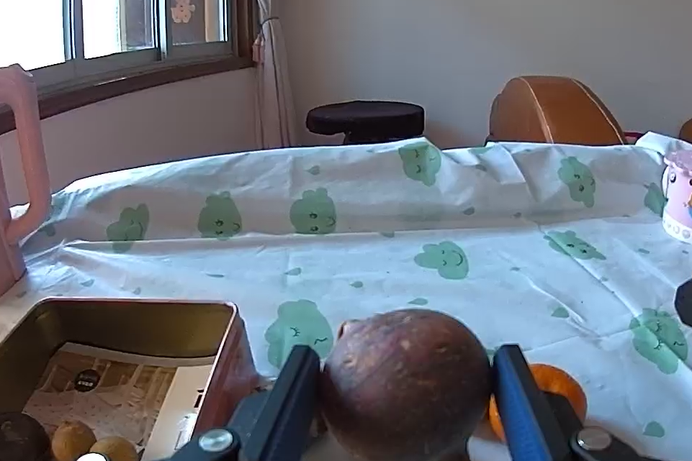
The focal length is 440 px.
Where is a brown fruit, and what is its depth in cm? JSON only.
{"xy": [404, 389], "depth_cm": 10.1}
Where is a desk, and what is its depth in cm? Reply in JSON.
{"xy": [490, 213], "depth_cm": 42.6}
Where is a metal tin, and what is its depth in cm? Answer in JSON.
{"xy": [58, 321], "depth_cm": 21.4}
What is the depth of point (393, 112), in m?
2.055
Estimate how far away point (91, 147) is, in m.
1.117
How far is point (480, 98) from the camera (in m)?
2.386
